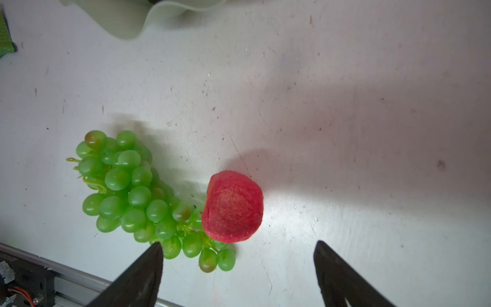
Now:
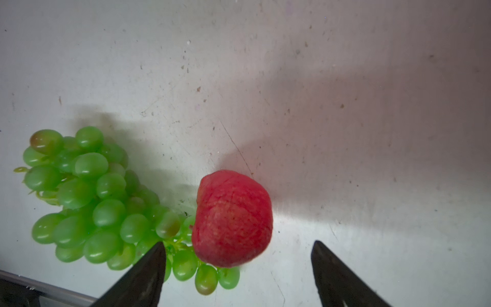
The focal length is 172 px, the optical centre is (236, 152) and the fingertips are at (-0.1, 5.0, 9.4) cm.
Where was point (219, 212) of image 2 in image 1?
[224, 197]
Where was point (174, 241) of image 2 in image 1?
[184, 226]
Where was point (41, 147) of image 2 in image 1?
[92, 143]
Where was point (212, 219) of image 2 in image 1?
[219, 202]
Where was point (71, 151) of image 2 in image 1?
[111, 148]
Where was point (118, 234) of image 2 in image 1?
[145, 213]
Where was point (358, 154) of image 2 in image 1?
[332, 166]
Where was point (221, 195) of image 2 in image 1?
[226, 185]
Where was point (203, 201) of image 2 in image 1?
[213, 189]
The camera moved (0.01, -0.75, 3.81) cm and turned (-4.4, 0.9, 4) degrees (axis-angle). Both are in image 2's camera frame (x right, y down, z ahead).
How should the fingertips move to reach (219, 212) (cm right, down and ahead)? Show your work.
Match in image 1: (224, 197)
Lens distortion: small
With the camera's turn undone = (224, 197) rotated by (4.4, -0.9, -4) degrees = (224, 184)
Parallax in y = 184 − 212 = -28 px
Pixels from centre = 184 − 152 = 32 px
Depth = (focal length × move down − pixels from centre × move ahead) ÷ parallax = (172 × (-0.75) − 32 × 3.81) ÷ (-28) = (-129 − 121.92) ÷ (-28) = -250.92 ÷ (-28) = 9.0 cm
Right of the camera ≈ -0.9 cm
Down from the camera ≈ 2.9 cm
From the fingertips = (right, down, depth) − fingertips = (-0.9, 2.9, 9.0) − (-0.1, 5.0, 9.4) = (-0.8, -2.1, -0.4) cm
Between the fingers? no
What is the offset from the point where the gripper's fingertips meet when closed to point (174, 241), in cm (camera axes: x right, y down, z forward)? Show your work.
Match in image 1: (184, 226)
Lens distortion: small
With the camera's turn undone = (184, 226) rotated by (4.4, -0.9, -4) degrees = (187, 215)
Parallax in y = 215 − 241 = -26 px
Pixels from centre = 215 − 152 = 63 px
Depth = (focal length × move down − pixels from centre × move ahead) ÷ parallax = (172 × (-0.75) − 63 × 3.81) ÷ (-26) = (-129 − 240.03) ÷ (-26) = -369.03 ÷ (-26) = 14.2 cm
Right of the camera ≈ -5.1 cm
Down from the camera ≈ 6.9 cm
From the fingertips = (right, down, depth) − fingertips = (-5.1, 6.9, 14.2) − (-0.1, 5.0, 9.4) = (-5.0, 1.9, 4.8) cm
Between the fingers? no
